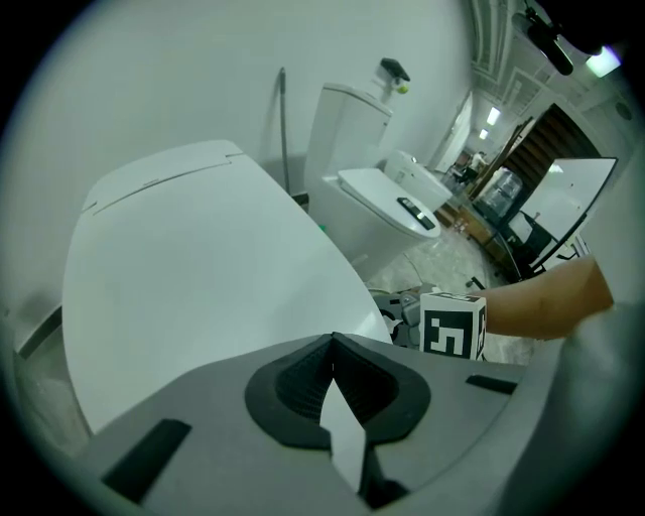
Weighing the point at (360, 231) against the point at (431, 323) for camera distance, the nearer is the point at (431, 323).
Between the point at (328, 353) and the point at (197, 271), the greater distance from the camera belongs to the point at (197, 271).
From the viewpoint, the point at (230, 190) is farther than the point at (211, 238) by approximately fifty-six millimetres.
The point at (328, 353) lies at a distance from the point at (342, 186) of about five hundred thirty-four millimetres.
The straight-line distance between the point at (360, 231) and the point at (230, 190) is four hundred twenty-five millimetres.
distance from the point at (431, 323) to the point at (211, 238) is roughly two hundred seventy-seven millimetres
